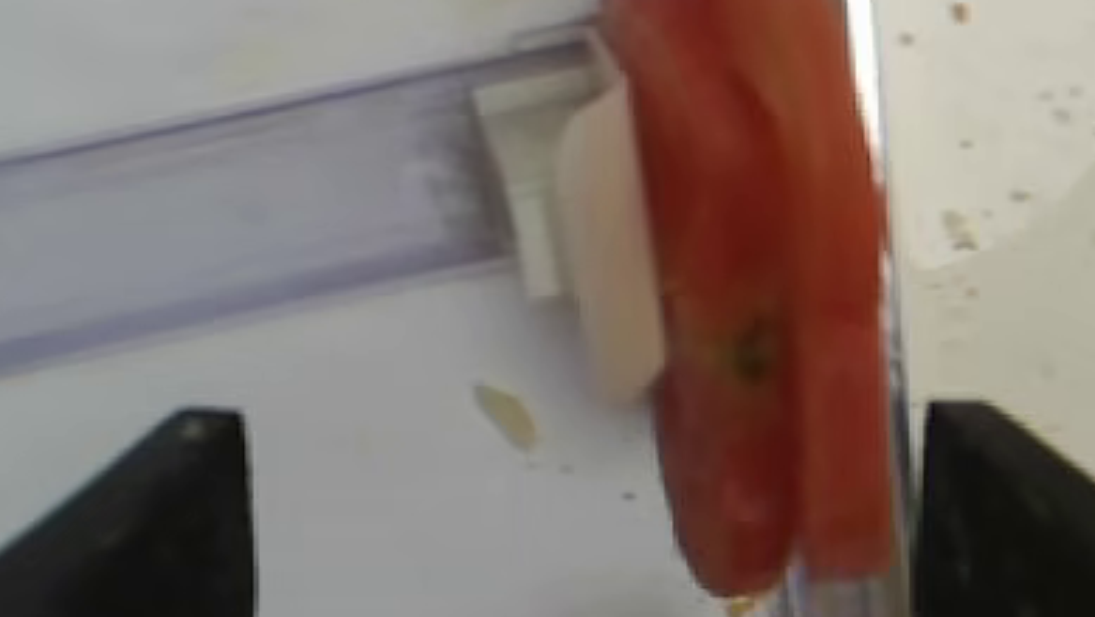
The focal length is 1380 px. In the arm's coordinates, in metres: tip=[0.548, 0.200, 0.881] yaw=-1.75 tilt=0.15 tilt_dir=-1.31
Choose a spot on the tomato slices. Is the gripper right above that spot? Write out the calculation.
Tomato slices: pixel (758, 254)
Spot straight below the gripper: (516, 259)
Gap right in the picture ≈ 0.029 m
Gap up in the picture ≈ 0.004 m
Picture right, in the arm's axes = (cos(yaw), sin(yaw)) = (cos(-1.75), sin(-1.75)) = (-0.178, -0.984)
Picture up, in the arm's axes = (-sin(yaw), cos(yaw)) = (0.984, -0.178)
Move = gap right × picture right + gap up × picture up = 0.029 × (-0.178, -0.984) + 0.004 × (0.984, -0.178) = (-0.001, -0.029) m
Goal = tip + move = (0.548, 0.200) + (-0.001, -0.029) = (0.547, 0.171) m
Length of the move = √((-0.001)² + (-0.029)²) = 0.029 m
Lined up (within 0.02 m)? 0.029 ≥ 0.02, so no
